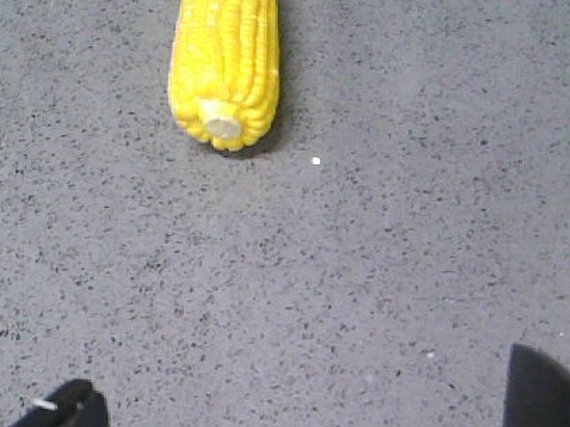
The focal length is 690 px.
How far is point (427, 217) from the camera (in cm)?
31.2
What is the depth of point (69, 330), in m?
0.280
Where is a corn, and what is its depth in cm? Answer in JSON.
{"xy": [225, 58], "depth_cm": 31.0}
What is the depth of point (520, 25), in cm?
38.9
